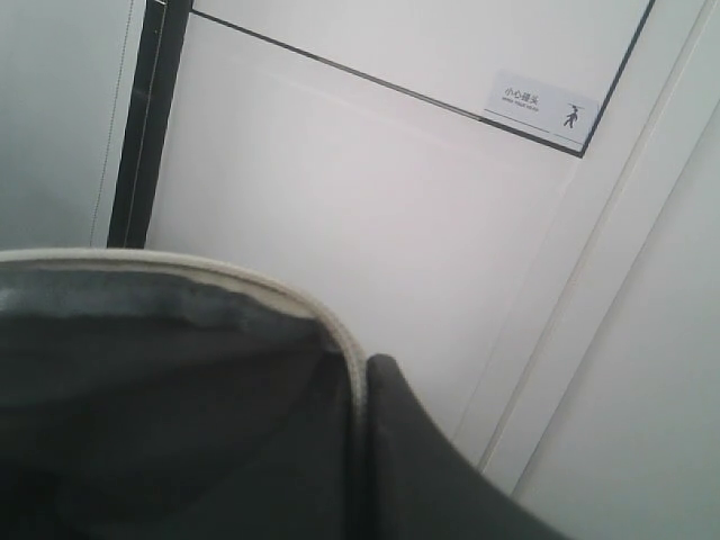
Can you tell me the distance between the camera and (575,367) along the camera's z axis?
795 millimetres

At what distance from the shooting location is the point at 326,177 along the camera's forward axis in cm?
85.2

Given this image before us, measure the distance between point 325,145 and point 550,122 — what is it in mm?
321

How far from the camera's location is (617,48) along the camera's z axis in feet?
2.23

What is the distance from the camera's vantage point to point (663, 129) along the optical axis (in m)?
0.68

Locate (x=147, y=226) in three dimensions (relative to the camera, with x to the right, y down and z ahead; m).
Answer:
(-0.375, -0.027, 0.994)

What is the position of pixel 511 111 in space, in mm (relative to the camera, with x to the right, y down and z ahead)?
(203, -172, 739)

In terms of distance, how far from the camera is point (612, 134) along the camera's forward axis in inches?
27.73

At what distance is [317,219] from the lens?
87.5 centimetres

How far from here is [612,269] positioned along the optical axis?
745mm

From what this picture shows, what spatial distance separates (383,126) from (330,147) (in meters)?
0.09

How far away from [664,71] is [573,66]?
103 millimetres

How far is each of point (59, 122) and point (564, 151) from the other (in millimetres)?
796

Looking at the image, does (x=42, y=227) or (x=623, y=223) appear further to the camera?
(x=42, y=227)

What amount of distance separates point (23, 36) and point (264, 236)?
51.1cm

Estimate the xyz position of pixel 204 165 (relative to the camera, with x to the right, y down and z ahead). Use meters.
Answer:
(-0.255, -0.126, 0.921)

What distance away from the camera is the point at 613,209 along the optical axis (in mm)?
726

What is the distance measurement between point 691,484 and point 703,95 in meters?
0.53

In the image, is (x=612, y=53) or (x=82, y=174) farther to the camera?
(x=82, y=174)

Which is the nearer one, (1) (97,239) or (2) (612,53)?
(2) (612,53)

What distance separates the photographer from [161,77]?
887 millimetres
